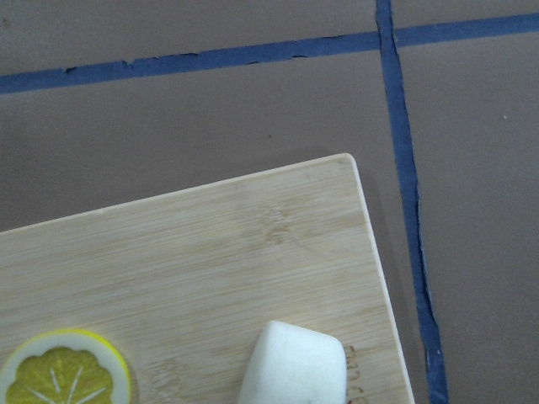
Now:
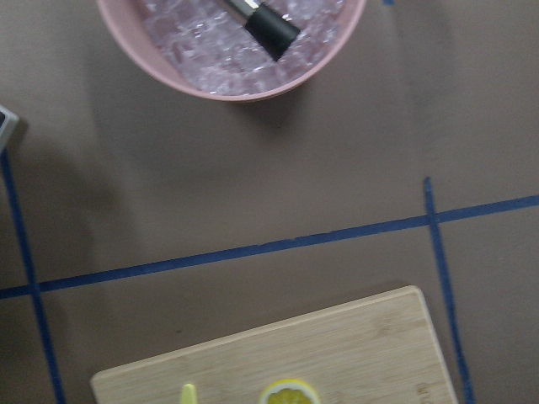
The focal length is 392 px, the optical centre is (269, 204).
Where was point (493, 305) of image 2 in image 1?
[491, 207]
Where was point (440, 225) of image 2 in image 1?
[399, 50]
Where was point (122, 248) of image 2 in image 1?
out of view
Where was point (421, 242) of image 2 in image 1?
[362, 80]
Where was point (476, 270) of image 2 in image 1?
[460, 138]
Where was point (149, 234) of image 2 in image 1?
out of view
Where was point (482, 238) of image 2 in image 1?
[474, 80]
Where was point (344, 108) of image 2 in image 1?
out of view
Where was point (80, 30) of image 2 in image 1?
out of view
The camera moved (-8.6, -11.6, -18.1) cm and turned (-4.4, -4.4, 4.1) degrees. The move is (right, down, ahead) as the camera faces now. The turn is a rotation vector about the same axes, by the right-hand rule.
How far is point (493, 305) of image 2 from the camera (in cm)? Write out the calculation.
Same point in image 1: (491, 207)
Lens distortion: small
Without the rotation = (491, 207) rotated by (4.4, 4.4, -4.1) degrees = (532, 158)
Parallax in y = 158 - 305 = -147 px
Pixels from centre = 158 - 204 = -46 px
Depth = (focal length * move down - pixels from centre * move ahead) / parallax = (392 * (-11.6) - (-46) * (-18.1)) / (-147) = (-4547.2 - 832.6) / (-147) = -5379.8 / (-147) = 36.6 cm
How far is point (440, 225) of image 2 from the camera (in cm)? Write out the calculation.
Same point in image 1: (399, 50)
Lens distortion: small
Without the rotation = (399, 50) rotated by (4.4, 4.4, -4.1) degrees = (425, -2)
Parallax in y = -2 - 225 = -227 px
Pixels from centre = -2 - 204 = -206 px
Depth = (focal length * move down - pixels from centre * move ahead) / parallax = (392 * (-11.6) - (-206) * (-18.1)) / (-227) = (-4547.2 - 3728.6) / (-227) = -8275.8 / (-227) = 36.5 cm
